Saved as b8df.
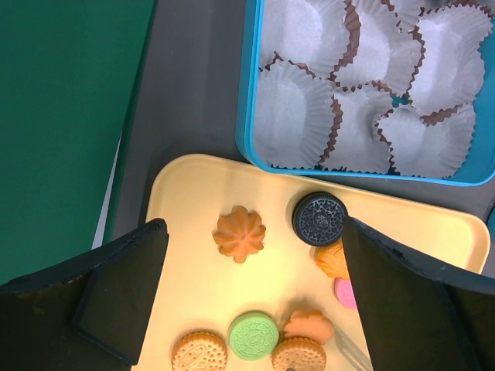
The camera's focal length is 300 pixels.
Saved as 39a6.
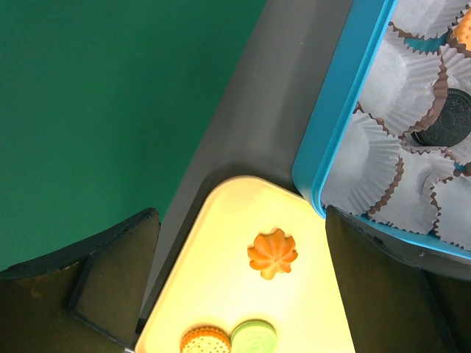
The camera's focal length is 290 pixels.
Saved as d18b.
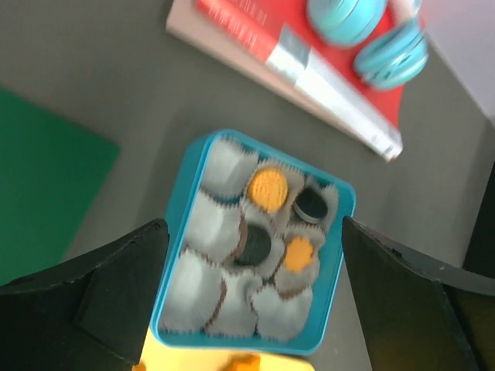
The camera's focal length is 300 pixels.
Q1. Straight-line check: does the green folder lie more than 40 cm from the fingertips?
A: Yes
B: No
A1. B

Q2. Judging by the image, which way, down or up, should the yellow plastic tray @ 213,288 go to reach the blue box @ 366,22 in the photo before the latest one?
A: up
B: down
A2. A

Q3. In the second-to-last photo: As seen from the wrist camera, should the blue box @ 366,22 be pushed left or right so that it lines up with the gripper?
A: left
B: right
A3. A

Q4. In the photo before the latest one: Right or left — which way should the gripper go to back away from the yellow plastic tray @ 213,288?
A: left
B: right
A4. B

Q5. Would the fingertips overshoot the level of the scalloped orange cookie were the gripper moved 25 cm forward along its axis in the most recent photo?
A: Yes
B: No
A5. A

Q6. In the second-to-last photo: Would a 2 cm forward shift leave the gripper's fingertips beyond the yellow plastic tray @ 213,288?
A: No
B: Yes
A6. B

